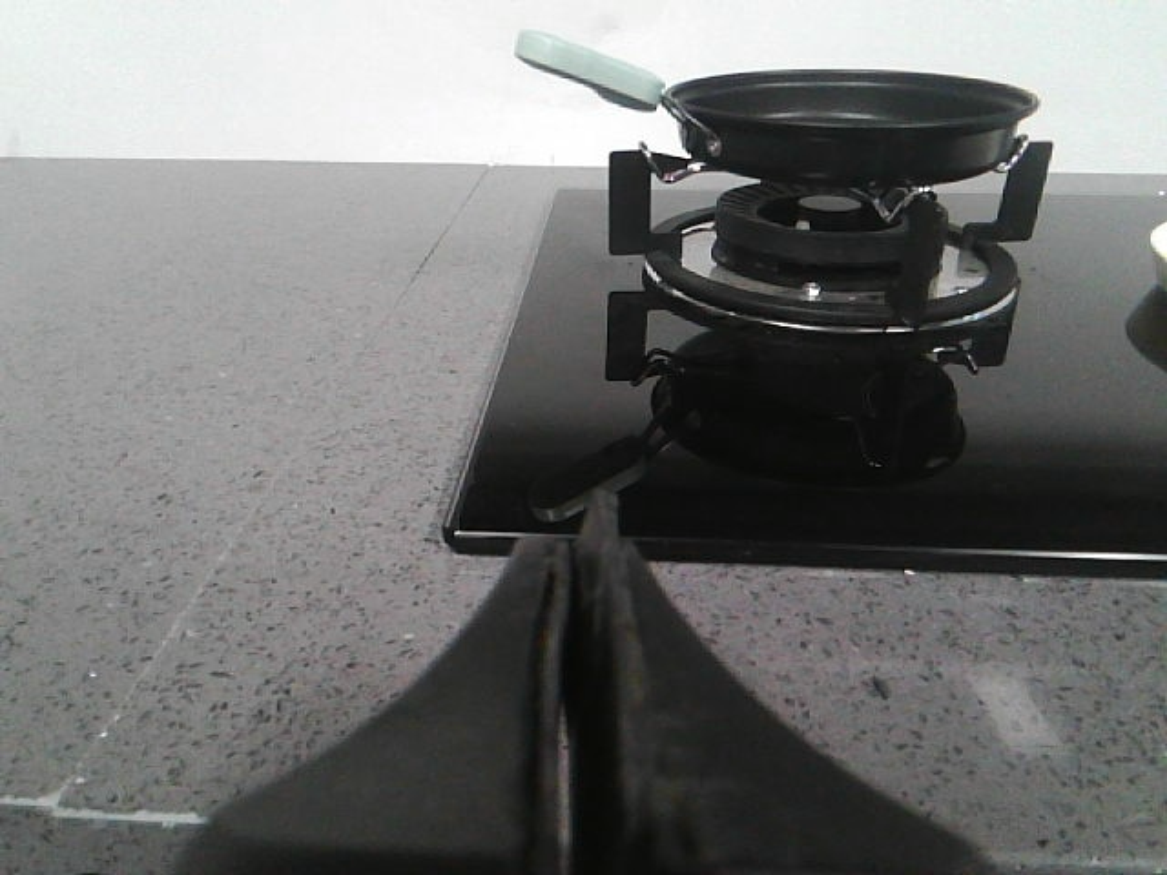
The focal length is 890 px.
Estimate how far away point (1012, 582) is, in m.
0.238
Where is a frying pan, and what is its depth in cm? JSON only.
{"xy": [848, 128], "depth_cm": 34.1}
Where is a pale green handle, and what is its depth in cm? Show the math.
Pixel: (622, 82)
Endpoints: (516, 40), (660, 98)
Span in the image = sqrt((660 - 516)**2 + (98 - 40)**2) = 155 px
True span ~ 6.3 cm
Distance from the camera = focal length * true span / span in the image = 890 * 6.3 / 155 = 36.2 cm
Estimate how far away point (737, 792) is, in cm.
6.4
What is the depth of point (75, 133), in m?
0.711
